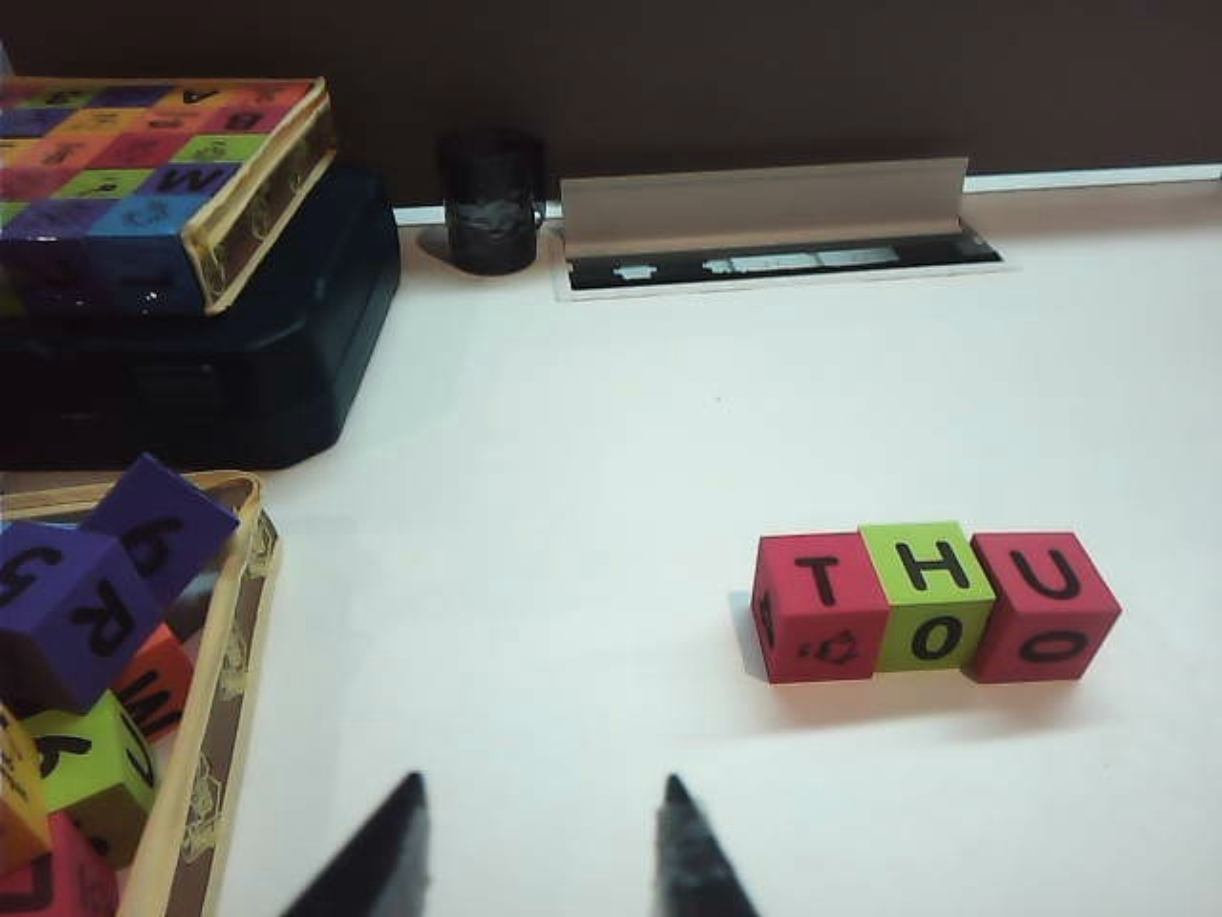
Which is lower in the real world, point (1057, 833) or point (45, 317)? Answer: Point (1057, 833).
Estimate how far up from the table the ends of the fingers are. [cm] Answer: 26.0 centimeters.
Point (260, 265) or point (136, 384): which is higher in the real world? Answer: Point (260, 265).
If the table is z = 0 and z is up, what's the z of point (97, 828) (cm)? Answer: 3.4 centimeters.
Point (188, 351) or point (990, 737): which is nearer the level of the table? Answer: Point (990, 737).
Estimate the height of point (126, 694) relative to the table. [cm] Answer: 3.7 centimeters.
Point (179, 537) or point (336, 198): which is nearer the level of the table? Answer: Point (179, 537).
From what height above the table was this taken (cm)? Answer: 34.9 centimeters.
